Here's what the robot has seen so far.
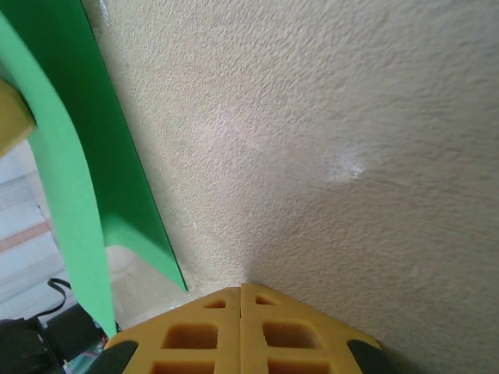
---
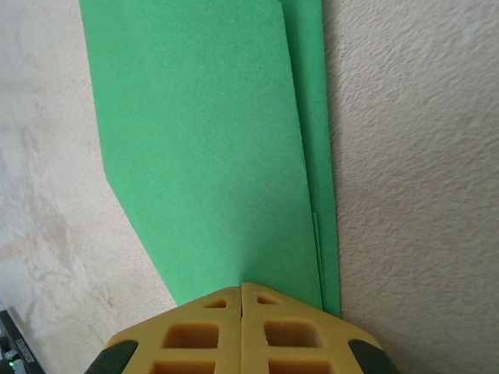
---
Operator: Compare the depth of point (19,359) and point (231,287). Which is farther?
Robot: point (19,359)
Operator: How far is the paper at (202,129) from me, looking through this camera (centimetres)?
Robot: 9.0
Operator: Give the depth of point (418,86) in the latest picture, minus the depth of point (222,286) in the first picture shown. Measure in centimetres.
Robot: -5.6
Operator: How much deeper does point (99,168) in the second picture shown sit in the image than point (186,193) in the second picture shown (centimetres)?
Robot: 3.7
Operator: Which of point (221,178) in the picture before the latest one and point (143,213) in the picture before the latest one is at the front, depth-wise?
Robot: point (221,178) in the picture before the latest one
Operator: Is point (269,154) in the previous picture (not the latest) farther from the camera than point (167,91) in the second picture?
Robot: No.
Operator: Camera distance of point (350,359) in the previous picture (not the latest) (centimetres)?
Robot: 5.9
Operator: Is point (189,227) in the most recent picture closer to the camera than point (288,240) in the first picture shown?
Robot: No.
